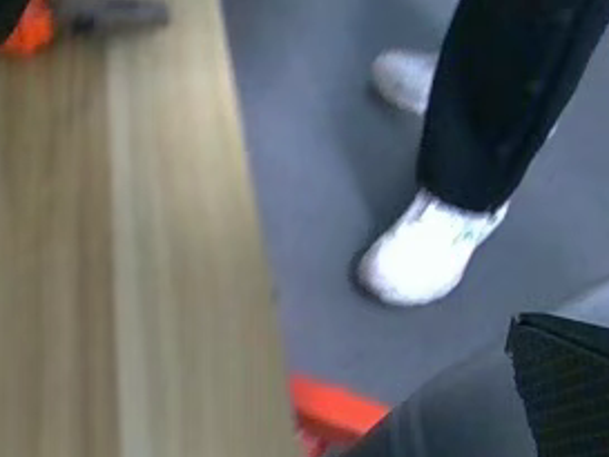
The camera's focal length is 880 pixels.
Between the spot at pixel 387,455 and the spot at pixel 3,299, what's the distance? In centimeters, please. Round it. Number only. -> 19
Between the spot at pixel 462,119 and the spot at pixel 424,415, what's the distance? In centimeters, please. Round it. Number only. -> 69
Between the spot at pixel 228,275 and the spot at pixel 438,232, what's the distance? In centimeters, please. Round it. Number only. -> 82
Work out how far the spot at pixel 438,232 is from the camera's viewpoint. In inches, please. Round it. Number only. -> 43
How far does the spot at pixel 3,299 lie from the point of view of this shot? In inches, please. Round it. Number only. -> 11
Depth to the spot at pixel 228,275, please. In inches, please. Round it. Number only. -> 12
